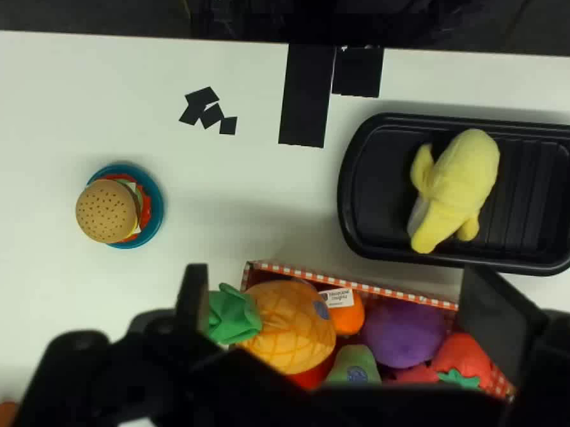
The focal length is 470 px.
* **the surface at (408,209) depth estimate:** 53 centimeters.
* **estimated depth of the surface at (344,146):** 52 centimeters.
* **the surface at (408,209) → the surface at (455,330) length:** 14 centimeters.
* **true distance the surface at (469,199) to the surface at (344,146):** 14 centimeters.
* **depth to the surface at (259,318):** 39 centimeters.
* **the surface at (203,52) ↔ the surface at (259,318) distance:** 30 centimeters.
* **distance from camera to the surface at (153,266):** 55 centimeters.
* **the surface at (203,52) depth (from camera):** 51 centimeters.
